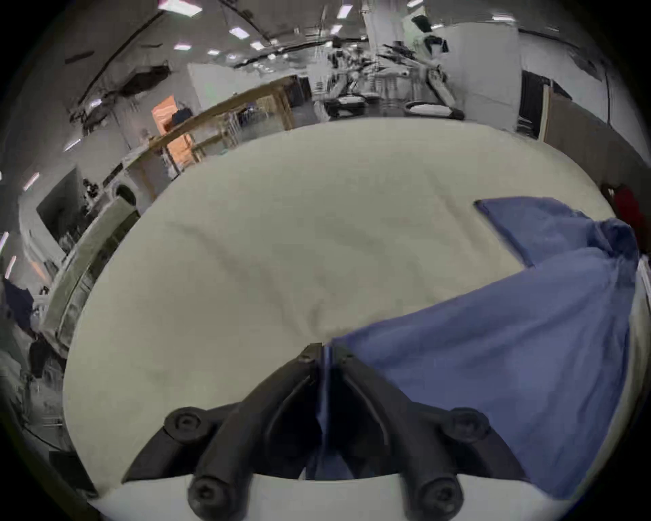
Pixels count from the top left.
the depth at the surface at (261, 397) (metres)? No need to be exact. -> 0.07
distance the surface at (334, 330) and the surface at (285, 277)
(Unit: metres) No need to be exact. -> 0.08
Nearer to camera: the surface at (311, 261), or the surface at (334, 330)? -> surface at (334, 330)
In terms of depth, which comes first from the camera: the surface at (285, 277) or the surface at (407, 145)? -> surface at (285, 277)
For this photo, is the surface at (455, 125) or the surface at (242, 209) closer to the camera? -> surface at (242, 209)
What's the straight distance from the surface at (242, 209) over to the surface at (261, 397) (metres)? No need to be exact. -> 0.33
